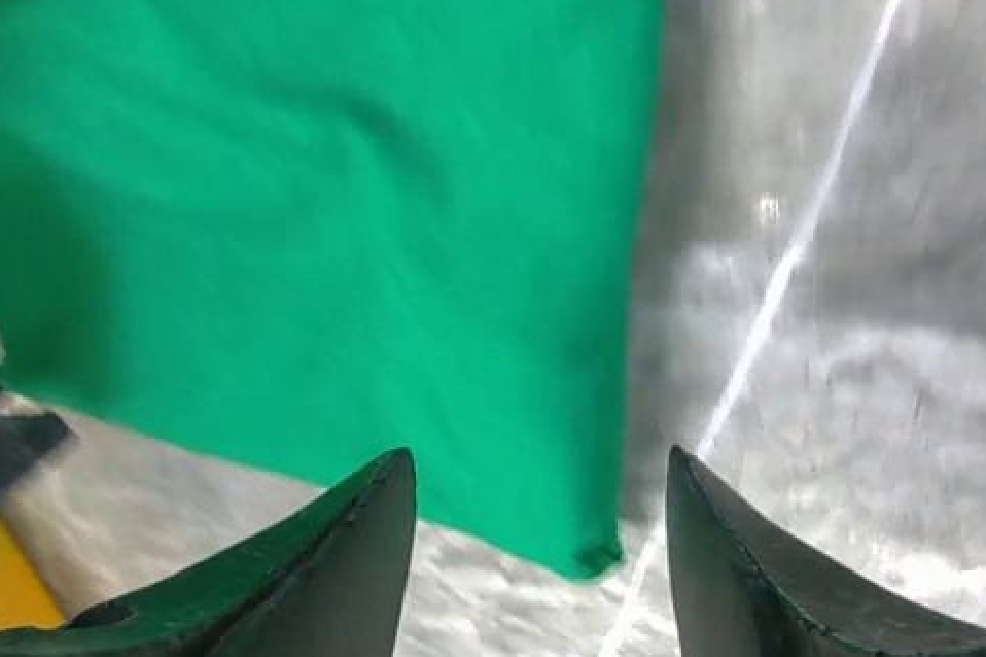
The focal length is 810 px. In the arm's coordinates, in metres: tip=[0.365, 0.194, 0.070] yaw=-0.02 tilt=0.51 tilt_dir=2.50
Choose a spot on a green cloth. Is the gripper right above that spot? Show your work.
Green cloth: at (276, 155)
Going straight down, the gripper lands at: (626, 351)
Offset right in the picture ≈ -0.086 m
Offset up in the picture ≈ 0.035 m
Picture right, in the arm's axes = (cos(yaw), sin(yaw)) = (cos(-0.02), sin(-0.02)) = (1.000, -0.020)
Picture up, in the arm's axes = (-sin(yaw), cos(yaw)) = (0.020, 1.000)
Move = offset right * picture right + offset up * picture up = -0.086 * (1.000, -0.020) + 0.035 * (0.020, 1.000) = (-0.085, 0.037) m
Target = tip + move = (0.365, 0.194) + (-0.085, 0.037) = (0.280, 0.231) m
Length of the move = sqrt((-0.085)^2 + 0.037^2) = 0.093 m
Lined up (within 0.02 m)? 0.093 >= 0.02, so no
